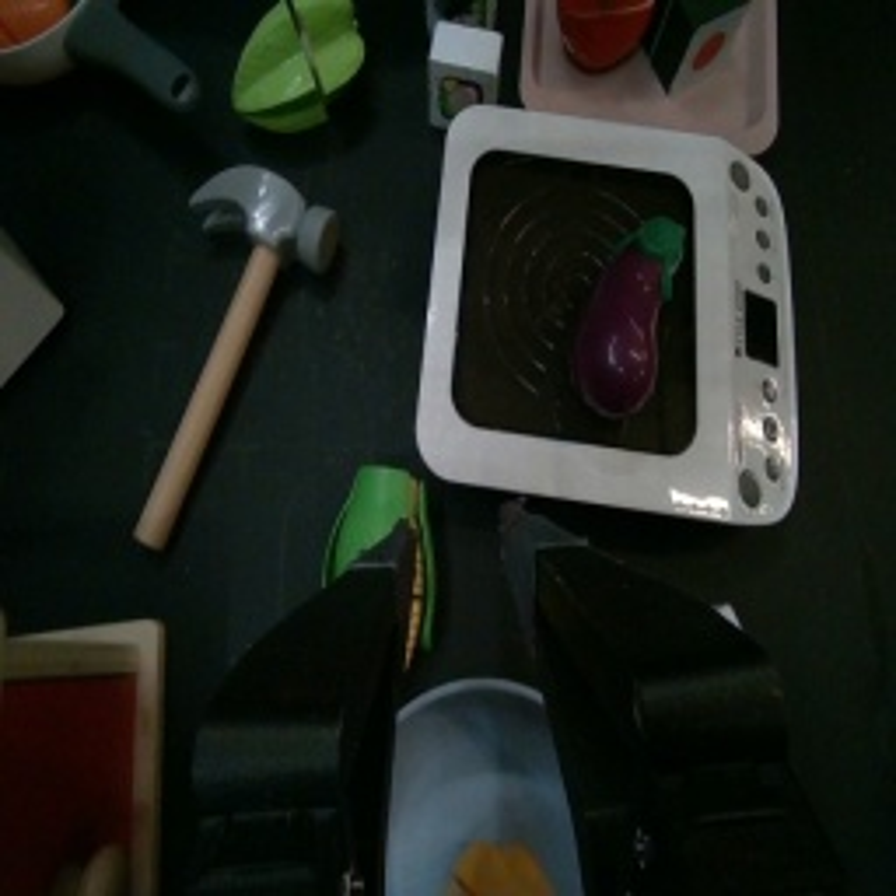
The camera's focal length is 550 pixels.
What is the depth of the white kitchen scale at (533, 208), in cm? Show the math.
Real span ≈ 17.9 cm
Edge pixels: (432, 293), (793, 336)
Span in the image = √((793 − 432)² + (336 − 293)²) = 364 px
Depth = focal length × real span / span in the image = 550 × 17.9 / 364 = 27.0 cm
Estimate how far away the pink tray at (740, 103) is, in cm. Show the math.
Real span ≈ 15.0 cm
Edge pixels: (523, 77), (775, 77)
Span in the image = 775 − 523 = 252 px
Depth = focal length × real span / span in the image = 550 × 15.0 / 252 = 32.7 cm
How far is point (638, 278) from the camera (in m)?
0.23
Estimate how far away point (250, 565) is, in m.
0.27
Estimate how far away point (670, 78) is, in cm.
32.3
